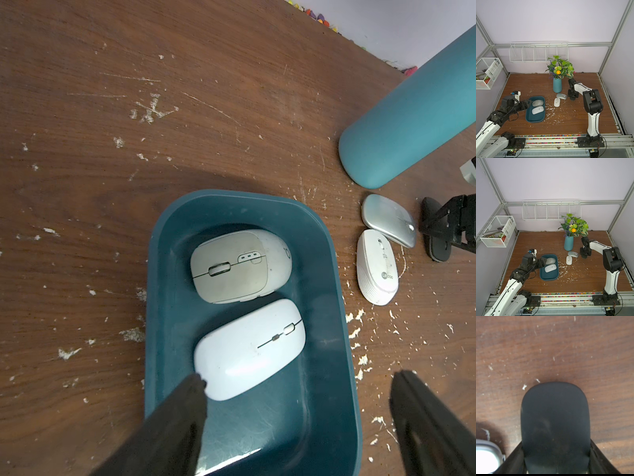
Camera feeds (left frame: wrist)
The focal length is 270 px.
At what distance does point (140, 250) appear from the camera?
26.0 centimetres

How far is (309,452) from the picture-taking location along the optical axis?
242mm

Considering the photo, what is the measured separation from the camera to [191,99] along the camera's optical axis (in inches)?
12.49

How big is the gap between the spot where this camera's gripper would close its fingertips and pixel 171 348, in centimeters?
17.1

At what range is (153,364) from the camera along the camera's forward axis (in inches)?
7.17

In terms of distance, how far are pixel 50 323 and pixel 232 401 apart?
0.500 ft

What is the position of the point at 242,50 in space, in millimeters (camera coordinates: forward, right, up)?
(364, 9, 237)

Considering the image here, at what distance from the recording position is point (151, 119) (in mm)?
295

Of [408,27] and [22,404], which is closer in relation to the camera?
[22,404]

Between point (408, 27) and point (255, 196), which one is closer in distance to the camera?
point (255, 196)

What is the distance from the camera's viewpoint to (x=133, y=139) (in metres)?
0.28

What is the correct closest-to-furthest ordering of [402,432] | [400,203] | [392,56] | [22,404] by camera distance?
[402,432]
[22,404]
[400,203]
[392,56]

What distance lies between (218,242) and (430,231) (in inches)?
13.49

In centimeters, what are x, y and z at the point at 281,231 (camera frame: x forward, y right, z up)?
(28.4, 4.8, 0.7)

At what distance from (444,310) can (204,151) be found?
0.42 m

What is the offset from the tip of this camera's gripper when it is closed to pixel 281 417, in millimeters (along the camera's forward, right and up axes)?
(161, 23, -111)

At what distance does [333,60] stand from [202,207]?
1.248 ft

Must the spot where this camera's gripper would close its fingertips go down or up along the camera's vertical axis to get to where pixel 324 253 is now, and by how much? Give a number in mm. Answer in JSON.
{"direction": "up", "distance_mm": 35}

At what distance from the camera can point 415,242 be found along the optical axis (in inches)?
14.54

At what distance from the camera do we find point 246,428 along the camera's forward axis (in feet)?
0.80

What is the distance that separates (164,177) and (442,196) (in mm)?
498

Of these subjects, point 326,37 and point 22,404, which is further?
point 326,37

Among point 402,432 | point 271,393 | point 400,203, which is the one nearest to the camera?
point 402,432

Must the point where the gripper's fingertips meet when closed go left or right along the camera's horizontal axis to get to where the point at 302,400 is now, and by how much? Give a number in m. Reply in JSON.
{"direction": "right", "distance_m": 0.046}

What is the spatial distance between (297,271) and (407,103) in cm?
21.6

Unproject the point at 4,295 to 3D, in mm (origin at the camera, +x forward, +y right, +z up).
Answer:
(226, -158, -37)

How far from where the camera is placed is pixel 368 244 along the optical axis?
1.075 feet
